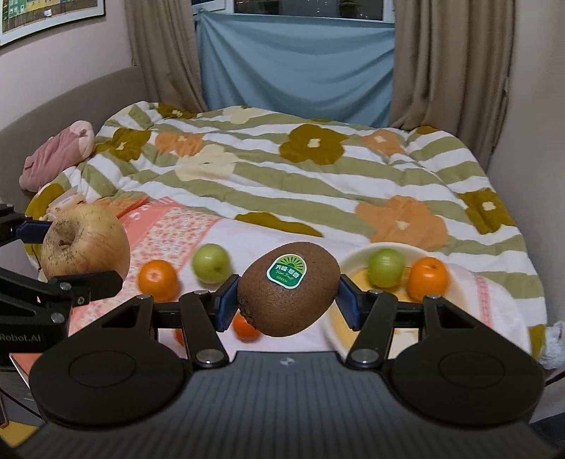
What is the distance between the camera and point column 179, row 419, in cm?
3.5
Report the depth value at point column 503, row 305. Give it in cm.
28.5
Length of the straight line joining point column 225, row 37 and point column 492, row 133, in cm?
161.4
So which is further, point column 225, row 37 or point column 414, row 254?
point column 225, row 37
Work out how far point column 179, row 419 is from point column 132, row 107. Give it in cm.
151.1
is point column 254, row 57 further away than 300 centimetres from cam
No
